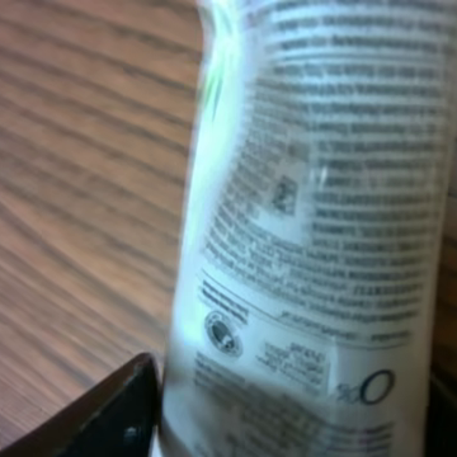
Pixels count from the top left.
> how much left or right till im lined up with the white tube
0.3 centimeters to the right
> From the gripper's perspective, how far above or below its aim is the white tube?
1.9 centimeters up
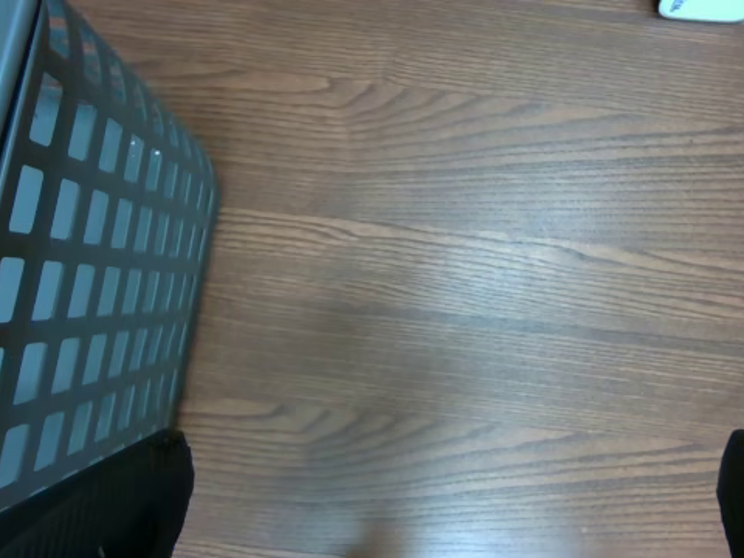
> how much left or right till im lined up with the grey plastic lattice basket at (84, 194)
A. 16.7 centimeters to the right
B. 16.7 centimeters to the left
B.
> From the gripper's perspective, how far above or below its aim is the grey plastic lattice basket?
0.7 centimeters up
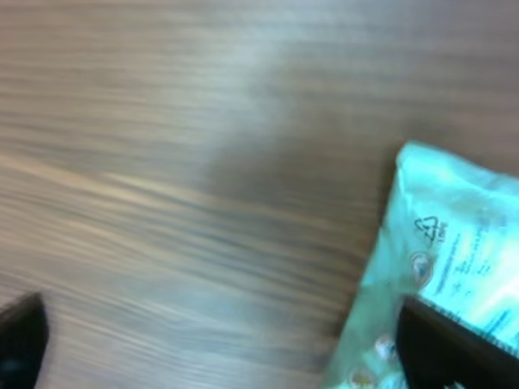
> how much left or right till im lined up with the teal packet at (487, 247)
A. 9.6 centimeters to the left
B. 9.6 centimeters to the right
B.
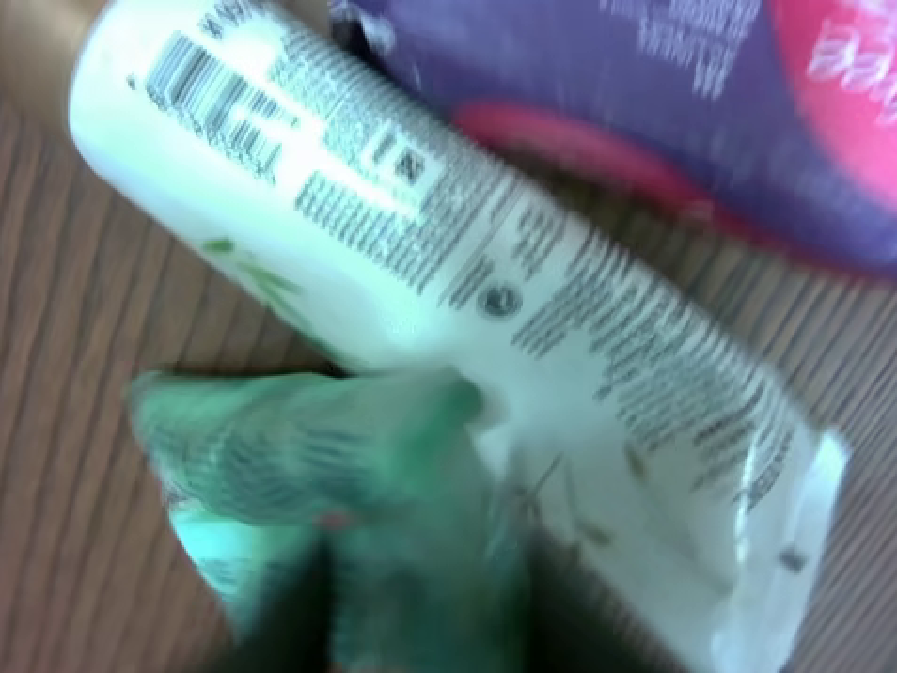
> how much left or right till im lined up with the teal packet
1.9 centimeters to the left
